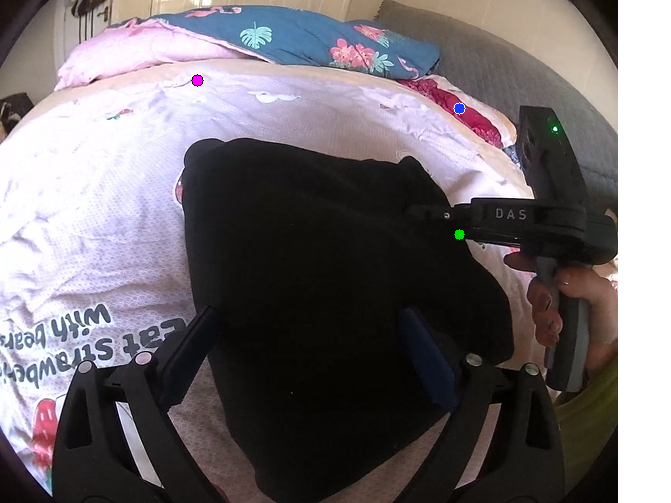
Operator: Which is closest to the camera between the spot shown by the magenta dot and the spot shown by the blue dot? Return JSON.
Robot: {"result": "spot shown by the magenta dot"}
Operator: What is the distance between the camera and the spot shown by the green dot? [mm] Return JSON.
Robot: {"result_mm": 154}
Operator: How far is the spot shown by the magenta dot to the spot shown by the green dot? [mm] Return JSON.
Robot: {"result_mm": 529}
